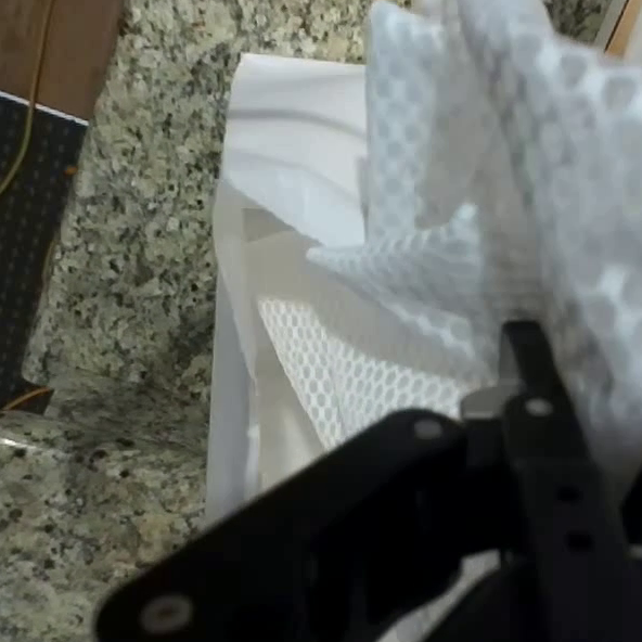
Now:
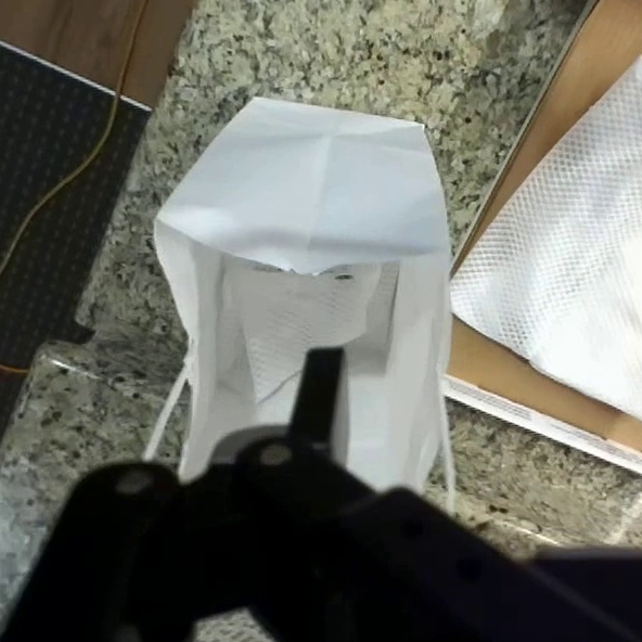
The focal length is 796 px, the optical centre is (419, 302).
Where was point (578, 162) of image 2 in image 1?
out of view
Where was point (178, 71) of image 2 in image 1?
[133, 27]
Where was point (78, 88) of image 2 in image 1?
out of view
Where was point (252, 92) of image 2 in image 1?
[235, 49]
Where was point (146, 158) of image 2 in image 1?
[100, 152]
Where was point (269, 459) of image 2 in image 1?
on the gripper
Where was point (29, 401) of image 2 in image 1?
out of view
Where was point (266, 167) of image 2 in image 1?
[335, 114]
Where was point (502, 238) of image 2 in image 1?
hidden
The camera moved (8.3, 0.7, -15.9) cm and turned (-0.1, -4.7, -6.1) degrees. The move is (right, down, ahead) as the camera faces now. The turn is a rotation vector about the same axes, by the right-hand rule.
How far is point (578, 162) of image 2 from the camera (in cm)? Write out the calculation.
Same point in image 1: out of view, so can't triangulate
Depth ≈ 66.4 cm
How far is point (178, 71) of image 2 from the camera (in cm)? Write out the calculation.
Same point in image 1: (133, 27)
Lens distortion: small
Corrected for the turn = (133, 27) rotated by (0.1, 4.7, 6.1) degrees = (234, 7)
Disparity in y = 7 − 71 = -64 px
Pixels from centre = 7 − 302 = -295 px
Depth = (focal length × move down − pixels from centre × move ahead) ÷ disparity = (796 × 0.7 − (-295) × (-15.9)) ÷ (-64) = (557.2 − 4690.5) ÷ (-64) = -4133.3 ÷ (-64) = 64.6 cm
